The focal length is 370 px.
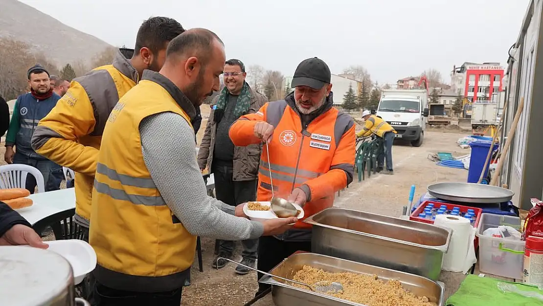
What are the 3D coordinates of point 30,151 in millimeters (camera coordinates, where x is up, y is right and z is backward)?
(18, -2946, -4531)

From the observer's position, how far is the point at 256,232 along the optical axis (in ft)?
5.15

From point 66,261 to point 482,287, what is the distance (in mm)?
1630

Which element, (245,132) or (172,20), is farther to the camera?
(245,132)

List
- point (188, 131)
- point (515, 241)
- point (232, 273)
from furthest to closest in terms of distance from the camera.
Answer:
point (232, 273) > point (515, 241) > point (188, 131)

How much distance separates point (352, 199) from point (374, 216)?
225 inches

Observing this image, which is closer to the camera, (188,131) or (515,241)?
(188,131)

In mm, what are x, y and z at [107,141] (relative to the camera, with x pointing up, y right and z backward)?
(42, -610, -1382)

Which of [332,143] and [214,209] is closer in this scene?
[214,209]

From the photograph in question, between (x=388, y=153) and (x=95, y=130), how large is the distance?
912cm

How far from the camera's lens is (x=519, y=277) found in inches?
68.5

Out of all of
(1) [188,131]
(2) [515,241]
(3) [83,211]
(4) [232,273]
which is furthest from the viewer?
(4) [232,273]

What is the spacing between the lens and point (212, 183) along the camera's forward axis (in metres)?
4.60

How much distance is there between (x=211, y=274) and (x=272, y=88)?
2927cm

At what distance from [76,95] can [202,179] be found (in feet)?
3.60

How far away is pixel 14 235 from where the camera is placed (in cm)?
116

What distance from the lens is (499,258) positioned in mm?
1801

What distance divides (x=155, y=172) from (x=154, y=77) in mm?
387

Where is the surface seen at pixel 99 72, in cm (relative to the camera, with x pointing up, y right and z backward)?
(46, -98, -212)

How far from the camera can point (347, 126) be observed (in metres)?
2.34

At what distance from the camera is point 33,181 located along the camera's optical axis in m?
4.25

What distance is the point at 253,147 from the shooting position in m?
4.04

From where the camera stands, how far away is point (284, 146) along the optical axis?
234cm
